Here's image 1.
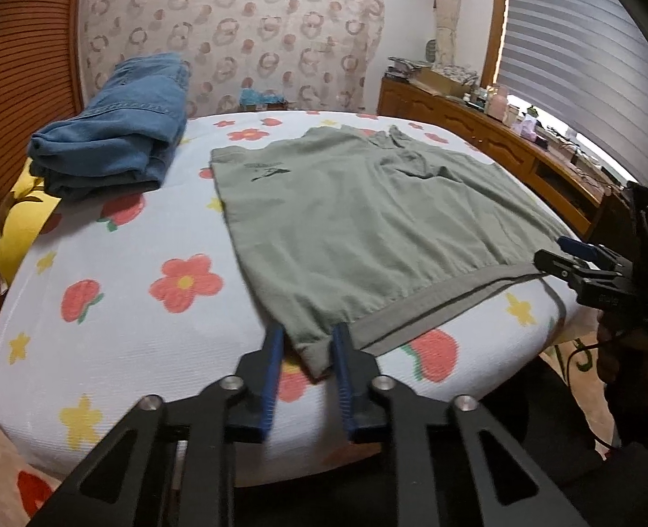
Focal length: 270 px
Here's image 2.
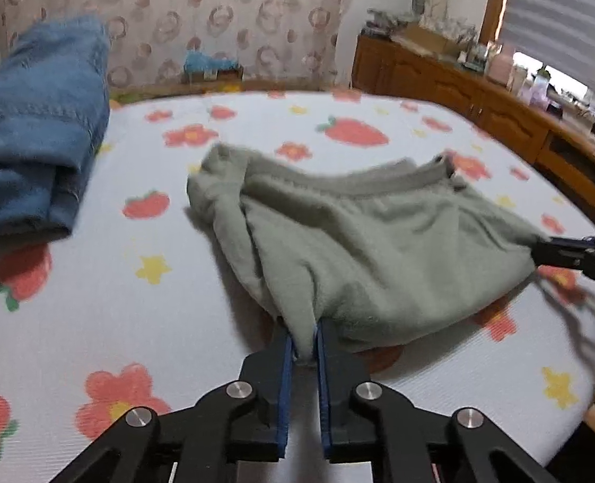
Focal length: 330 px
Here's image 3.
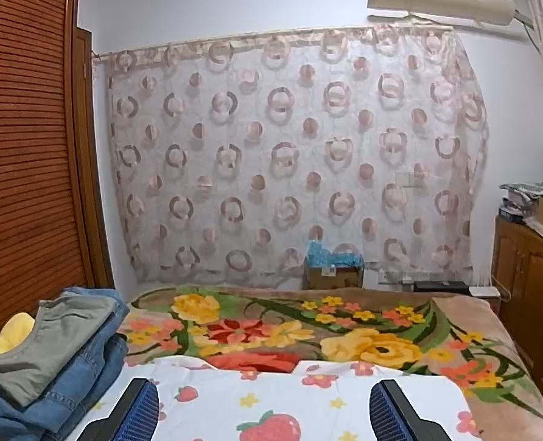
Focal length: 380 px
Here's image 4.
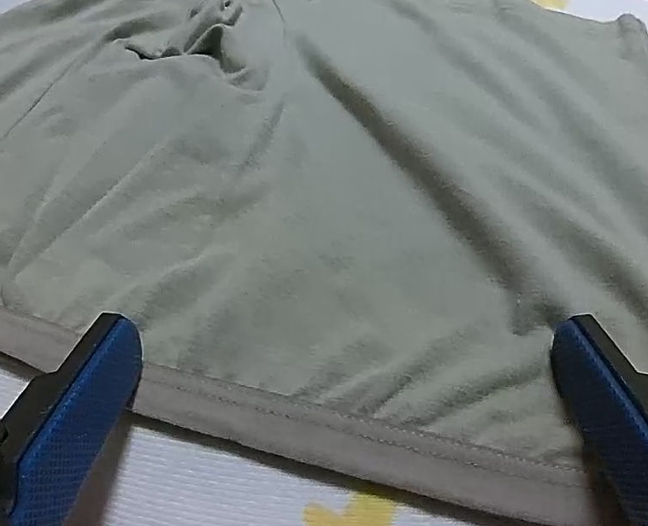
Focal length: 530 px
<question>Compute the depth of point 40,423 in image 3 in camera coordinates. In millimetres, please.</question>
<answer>~372 mm.</answer>
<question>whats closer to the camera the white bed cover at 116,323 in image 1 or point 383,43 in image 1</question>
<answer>The white bed cover at 116,323 in image 1.</answer>
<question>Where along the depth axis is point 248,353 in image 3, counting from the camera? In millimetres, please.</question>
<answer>~1043 mm.</answer>
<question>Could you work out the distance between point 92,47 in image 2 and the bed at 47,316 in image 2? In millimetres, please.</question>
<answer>~233 mm.</answer>
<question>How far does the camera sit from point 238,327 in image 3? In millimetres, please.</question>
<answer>~1217 mm.</answer>
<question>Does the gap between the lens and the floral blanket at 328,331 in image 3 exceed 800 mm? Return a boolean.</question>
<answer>True</answer>
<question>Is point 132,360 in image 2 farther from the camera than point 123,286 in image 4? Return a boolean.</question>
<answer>False</answer>
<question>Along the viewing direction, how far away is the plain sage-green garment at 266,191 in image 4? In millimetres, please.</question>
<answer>~167 mm.</answer>
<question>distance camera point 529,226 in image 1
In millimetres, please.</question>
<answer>~240 mm.</answer>
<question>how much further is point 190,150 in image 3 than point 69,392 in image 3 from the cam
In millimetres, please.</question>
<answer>~1797 mm.</answer>
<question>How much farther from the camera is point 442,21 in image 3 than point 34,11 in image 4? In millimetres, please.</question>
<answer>1596 mm.</answer>
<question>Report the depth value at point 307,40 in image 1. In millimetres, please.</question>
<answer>~1465 mm.</answer>
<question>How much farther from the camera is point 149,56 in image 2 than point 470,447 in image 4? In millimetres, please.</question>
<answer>1412 mm.</answer>
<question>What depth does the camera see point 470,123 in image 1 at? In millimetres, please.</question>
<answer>~1266 mm.</answer>
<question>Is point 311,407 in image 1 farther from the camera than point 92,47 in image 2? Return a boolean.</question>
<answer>False</answer>
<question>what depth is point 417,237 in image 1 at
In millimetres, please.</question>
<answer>~184 mm.</answer>
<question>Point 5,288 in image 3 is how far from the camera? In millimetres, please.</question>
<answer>~911 mm.</answer>
